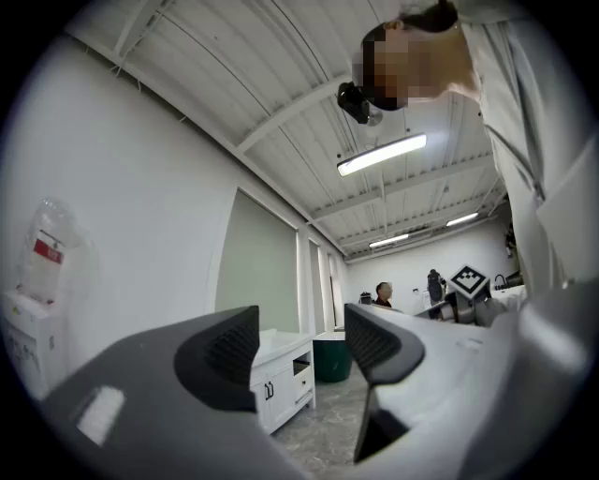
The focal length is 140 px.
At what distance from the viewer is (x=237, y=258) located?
1500 millimetres

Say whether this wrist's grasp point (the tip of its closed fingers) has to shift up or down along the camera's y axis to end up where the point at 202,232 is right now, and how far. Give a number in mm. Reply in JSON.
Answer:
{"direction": "up", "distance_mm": 108}

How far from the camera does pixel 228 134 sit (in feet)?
4.28

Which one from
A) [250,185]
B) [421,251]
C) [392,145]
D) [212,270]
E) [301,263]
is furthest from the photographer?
[421,251]

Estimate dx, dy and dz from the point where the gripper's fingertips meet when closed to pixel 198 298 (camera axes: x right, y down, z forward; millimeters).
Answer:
(-775, 391, 765)

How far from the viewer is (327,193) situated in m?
2.44

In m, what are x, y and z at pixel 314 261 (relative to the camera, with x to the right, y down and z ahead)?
(0.321, 0.506, 3.232)

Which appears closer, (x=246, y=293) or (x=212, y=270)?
(x=212, y=270)

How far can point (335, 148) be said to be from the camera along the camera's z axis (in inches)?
65.95

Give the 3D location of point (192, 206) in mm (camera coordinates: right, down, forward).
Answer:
(-932, -280, 1015)

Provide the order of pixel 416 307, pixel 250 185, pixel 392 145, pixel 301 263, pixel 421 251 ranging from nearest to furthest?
pixel 392 145 → pixel 250 185 → pixel 301 263 → pixel 416 307 → pixel 421 251

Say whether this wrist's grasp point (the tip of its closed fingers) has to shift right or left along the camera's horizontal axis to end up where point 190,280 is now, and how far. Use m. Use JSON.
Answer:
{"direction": "left", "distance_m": 0.826}

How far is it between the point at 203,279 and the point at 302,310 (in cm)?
171.1

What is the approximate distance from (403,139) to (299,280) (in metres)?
2.54

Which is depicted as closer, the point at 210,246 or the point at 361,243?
the point at 210,246

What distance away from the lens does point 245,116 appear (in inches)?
47.13

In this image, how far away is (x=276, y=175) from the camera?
2.02 metres

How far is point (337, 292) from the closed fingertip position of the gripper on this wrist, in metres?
3.79

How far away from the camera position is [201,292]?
2.984 ft

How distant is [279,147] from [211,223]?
1.27 m

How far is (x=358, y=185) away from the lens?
2263mm

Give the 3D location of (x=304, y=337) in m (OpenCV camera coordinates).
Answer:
(0.032, 0.900, 1.131)

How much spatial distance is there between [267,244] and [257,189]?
0.79 metres

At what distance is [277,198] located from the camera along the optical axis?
7.352 ft

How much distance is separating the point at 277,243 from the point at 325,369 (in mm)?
1949

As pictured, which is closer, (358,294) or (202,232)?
(202,232)

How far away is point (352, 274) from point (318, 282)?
6.947ft
